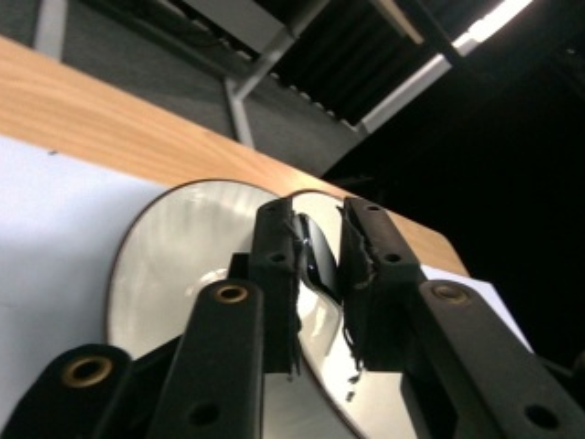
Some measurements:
How far away from the viewer does the saucer at column 167, row 266 sit?

0.6 feet.

What's the z-distance of the point at column 273, row 117 from the camera?

6.6 feet.

Give the depth of the point at column 382, row 75 relative to the camera.

8.2 feet.

What's the distance between the point at column 37, row 86 and the saucer at column 167, row 266?

0.5 feet.

Compute the norm of the vector from the point at column 472, row 222 to the point at column 68, row 33.

4.7 feet.

The point at column 384, row 319 and the point at column 68, row 33: which is further from the camera?

The point at column 68, row 33.

How far is the point at column 37, row 86 from where the picture was taken?

0.7 feet.

